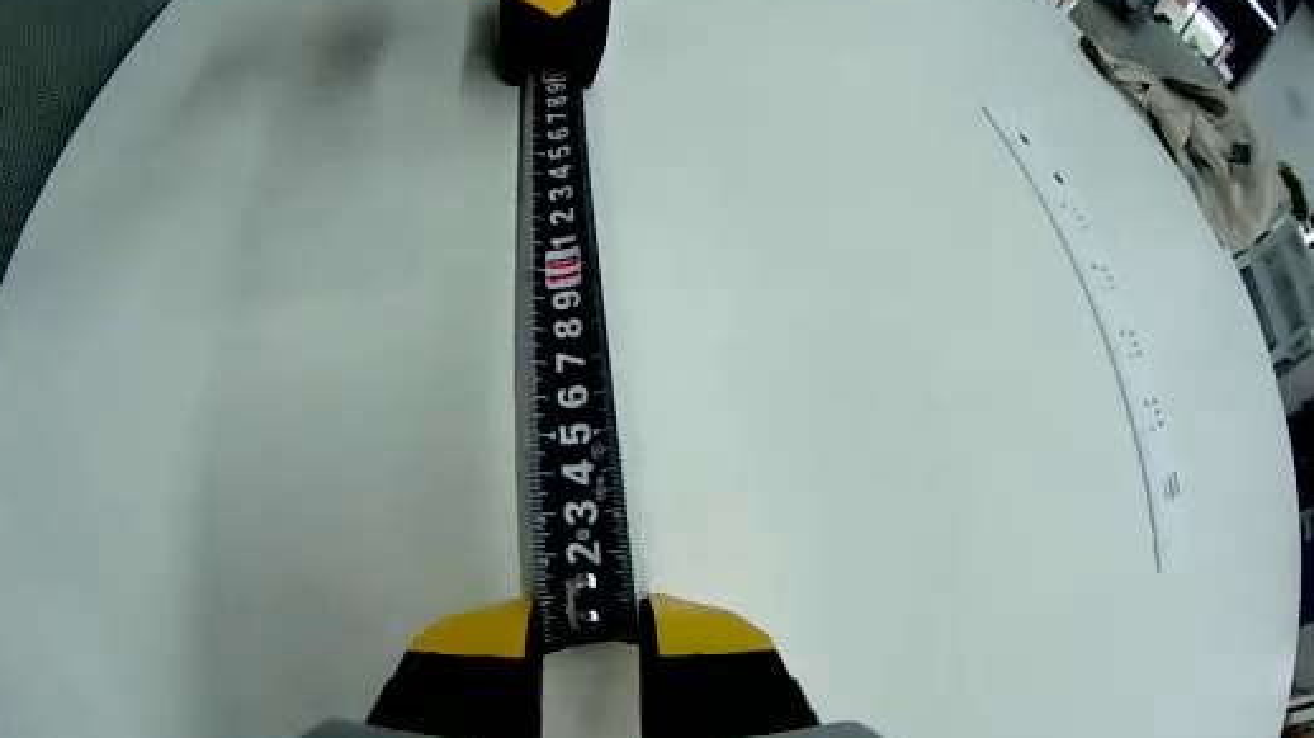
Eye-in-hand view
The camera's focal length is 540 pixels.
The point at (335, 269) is 0.000m above the tabletop.
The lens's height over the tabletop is 0.145m.
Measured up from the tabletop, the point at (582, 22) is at 0.036m.
